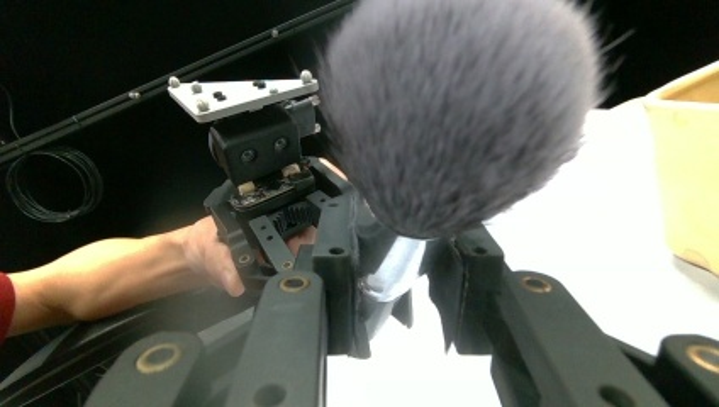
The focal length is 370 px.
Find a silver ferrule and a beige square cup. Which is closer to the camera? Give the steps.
Silver ferrule: at (394, 262), depth ≈ 8.4 cm
Beige square cup: at (687, 170), depth ≈ 19.3 cm
Comparison: 8.4 < 19.3
Answer: silver ferrule
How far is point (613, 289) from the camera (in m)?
0.24
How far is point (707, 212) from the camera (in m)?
0.19
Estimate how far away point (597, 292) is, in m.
0.24
